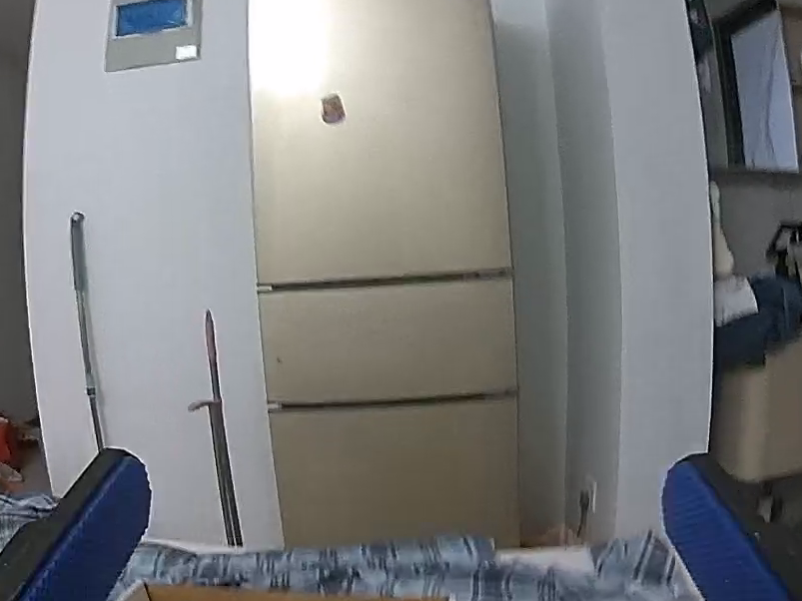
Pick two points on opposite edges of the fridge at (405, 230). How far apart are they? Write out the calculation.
Real span ≈ 51.5 cm
Edges: (256, 238), (507, 225)
Span in the image = sqrt((507 - 256)^2 + (238 - 225)^2) = 251 px
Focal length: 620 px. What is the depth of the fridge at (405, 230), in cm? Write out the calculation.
Distance from the camera = focal length * real span / span in the image = 620 * 51.5 / 251 = 127.2 cm
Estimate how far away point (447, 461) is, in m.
1.25
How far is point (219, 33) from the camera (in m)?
1.73
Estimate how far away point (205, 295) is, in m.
1.75
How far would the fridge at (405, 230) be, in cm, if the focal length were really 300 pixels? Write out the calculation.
Distance from the camera = focal length * real span / span in the image = 300 * 51.5 / 251 = 61.6 cm
